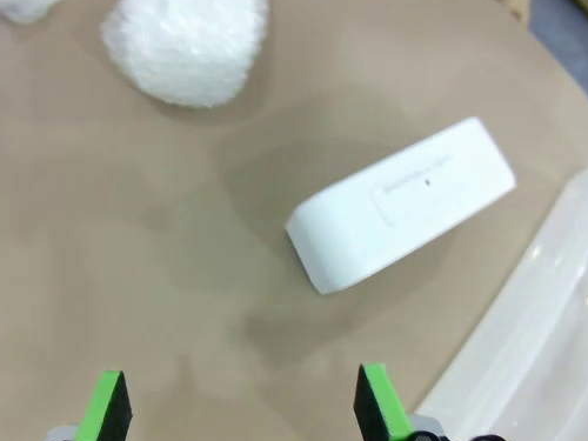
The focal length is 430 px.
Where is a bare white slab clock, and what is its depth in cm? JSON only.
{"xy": [400, 201], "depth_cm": 20.7}
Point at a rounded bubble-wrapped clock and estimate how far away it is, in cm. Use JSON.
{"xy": [189, 31], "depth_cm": 20.0}
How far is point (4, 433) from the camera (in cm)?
25.2
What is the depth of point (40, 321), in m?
0.26
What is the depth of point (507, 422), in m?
0.27
